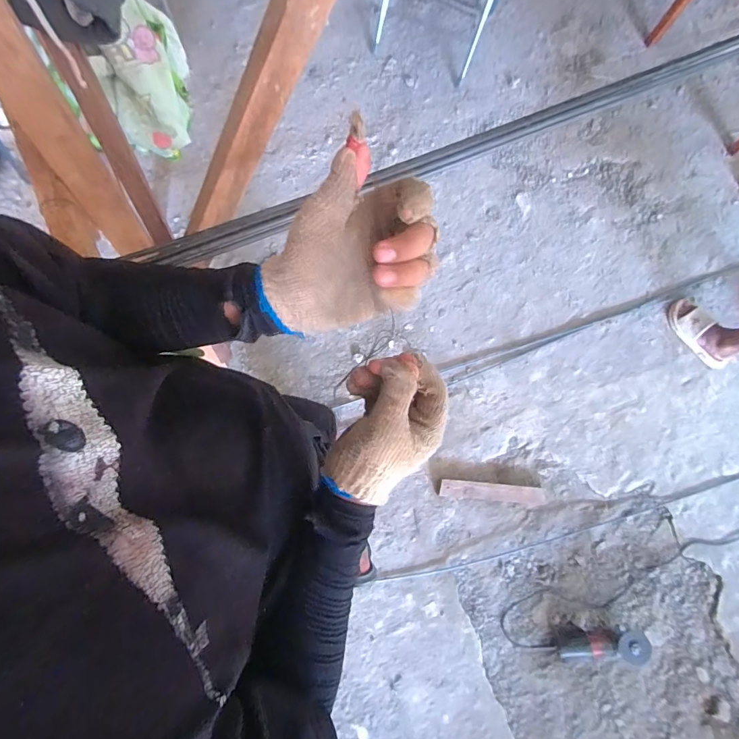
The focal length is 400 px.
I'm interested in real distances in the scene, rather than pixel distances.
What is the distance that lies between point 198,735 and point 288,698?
141mm

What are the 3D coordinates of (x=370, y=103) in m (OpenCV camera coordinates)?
(0.004, -1.197, 1.810)

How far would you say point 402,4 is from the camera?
1.856 meters

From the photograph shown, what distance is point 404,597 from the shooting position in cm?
132.0

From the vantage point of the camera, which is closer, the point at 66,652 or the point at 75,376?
the point at 66,652

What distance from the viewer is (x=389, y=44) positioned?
182.3cm

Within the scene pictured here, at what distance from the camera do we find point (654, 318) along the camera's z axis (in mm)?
1575

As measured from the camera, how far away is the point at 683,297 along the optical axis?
159.5 cm

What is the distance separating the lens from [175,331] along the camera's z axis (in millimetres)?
346

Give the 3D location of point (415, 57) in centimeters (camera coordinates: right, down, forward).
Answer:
(20.6, -141.5, 182.6)

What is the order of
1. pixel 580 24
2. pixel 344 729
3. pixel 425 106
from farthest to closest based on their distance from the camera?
pixel 580 24, pixel 425 106, pixel 344 729

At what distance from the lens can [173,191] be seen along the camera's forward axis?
5.445ft

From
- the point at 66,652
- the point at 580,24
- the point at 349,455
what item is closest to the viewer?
the point at 66,652

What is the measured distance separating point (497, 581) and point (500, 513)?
8.57 inches

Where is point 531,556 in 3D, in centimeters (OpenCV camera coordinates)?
(55.0, 63.7, 138.7)

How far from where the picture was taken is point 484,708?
4.113 feet

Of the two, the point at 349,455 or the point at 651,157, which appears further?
the point at 651,157

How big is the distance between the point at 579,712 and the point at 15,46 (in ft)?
6.349

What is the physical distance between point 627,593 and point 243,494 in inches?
60.64

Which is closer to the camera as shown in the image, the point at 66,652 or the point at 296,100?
the point at 66,652

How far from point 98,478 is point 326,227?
211 millimetres

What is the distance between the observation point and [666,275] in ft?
5.322

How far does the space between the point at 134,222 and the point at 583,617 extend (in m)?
1.646
